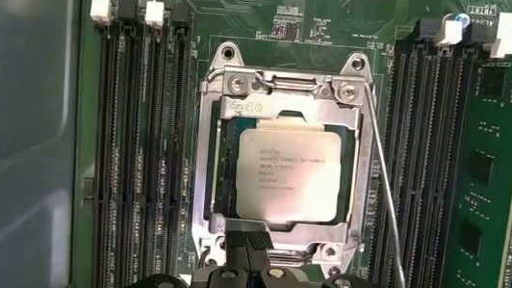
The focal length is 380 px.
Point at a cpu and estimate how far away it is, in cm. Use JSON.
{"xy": [291, 173], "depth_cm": 16.2}
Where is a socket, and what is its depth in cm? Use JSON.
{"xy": [210, 155], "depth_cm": 16.6}
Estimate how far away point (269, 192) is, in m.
0.163
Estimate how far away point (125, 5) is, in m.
0.144
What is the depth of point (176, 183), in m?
0.168
